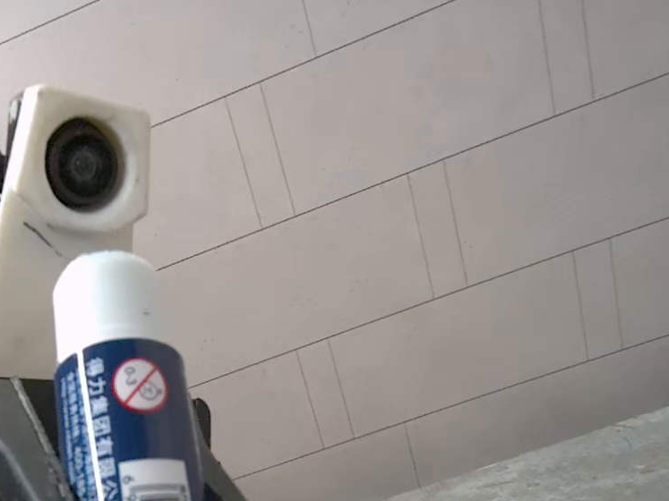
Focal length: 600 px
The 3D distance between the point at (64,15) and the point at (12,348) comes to fifty-five centimetres.
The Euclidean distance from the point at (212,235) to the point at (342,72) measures twenty centimetres.
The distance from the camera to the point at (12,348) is sixteen centimetres.
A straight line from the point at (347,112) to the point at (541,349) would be thirty-three centimetres long.
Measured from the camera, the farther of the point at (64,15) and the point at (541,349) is the point at (541,349).
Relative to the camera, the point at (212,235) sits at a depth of sixty-seven centimetres.
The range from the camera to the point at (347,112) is sixty-nine centimetres.
